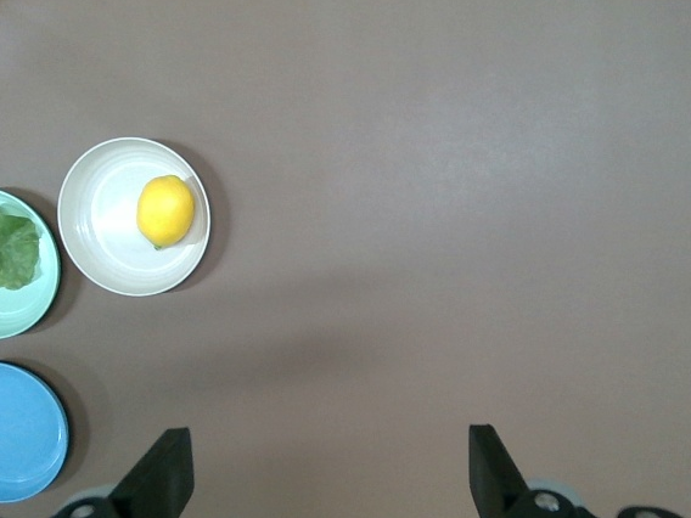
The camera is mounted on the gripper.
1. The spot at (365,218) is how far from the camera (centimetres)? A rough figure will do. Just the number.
59
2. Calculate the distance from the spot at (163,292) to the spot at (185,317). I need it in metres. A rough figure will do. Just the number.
0.04
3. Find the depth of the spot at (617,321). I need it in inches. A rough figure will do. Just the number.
23
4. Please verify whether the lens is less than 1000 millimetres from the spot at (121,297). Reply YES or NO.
YES
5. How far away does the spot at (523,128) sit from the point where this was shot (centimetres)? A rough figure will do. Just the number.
56
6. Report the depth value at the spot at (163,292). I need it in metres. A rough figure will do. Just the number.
0.63
